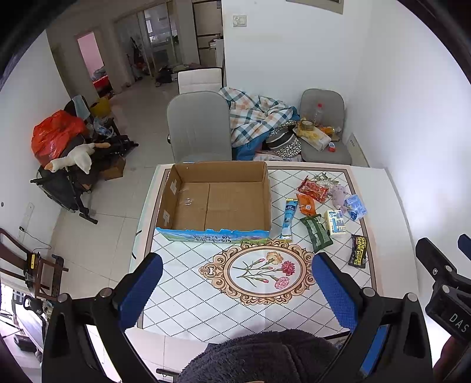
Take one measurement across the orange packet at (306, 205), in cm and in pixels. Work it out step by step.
Actual span ≈ 7.5 cm
Edges: (304, 194), (309, 216)
Span in the image = sqrt((309 - 304)^2 + (216 - 194)^2) = 23 px
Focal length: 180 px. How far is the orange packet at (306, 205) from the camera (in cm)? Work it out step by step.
Distance from the camera = focal length * actual span / span in the image = 180 * 7.5 / 23 = 58.7 cm
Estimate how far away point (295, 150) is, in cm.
121.1
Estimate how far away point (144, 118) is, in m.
2.289
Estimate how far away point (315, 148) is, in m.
1.176
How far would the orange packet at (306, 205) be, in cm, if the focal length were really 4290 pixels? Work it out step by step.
Distance from the camera = focal length * actual span / span in the image = 4290 * 7.5 / 23 = 1398.9 cm
